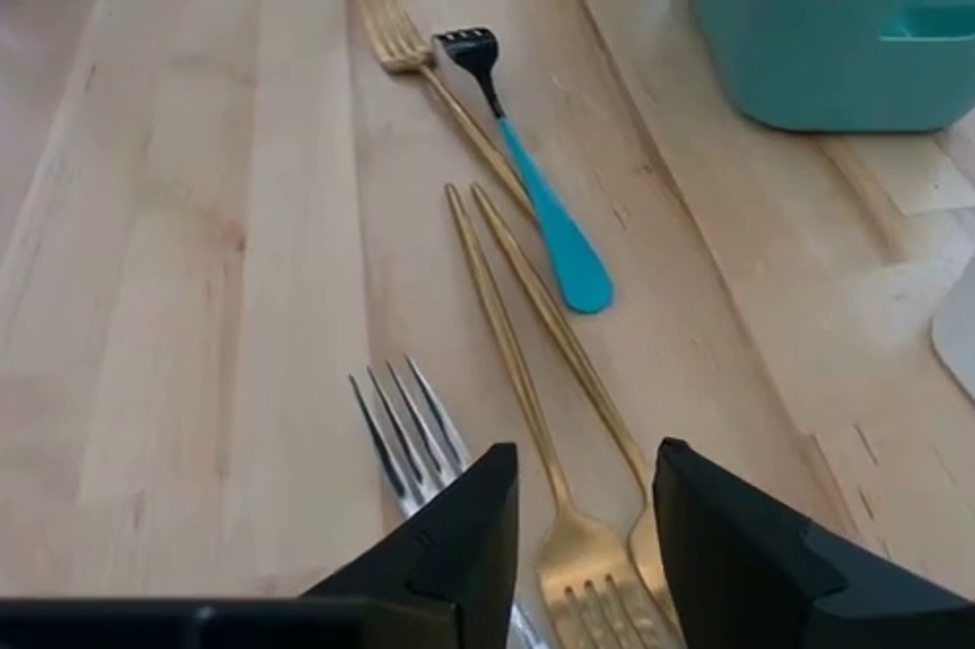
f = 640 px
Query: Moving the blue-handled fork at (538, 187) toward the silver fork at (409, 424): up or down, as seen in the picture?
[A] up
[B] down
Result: B
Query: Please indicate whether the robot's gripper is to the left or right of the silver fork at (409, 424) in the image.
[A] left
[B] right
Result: B
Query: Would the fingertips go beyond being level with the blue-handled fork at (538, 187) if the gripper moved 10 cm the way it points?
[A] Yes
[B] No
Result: B
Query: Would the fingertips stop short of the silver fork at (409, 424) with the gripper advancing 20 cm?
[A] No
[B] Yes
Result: A
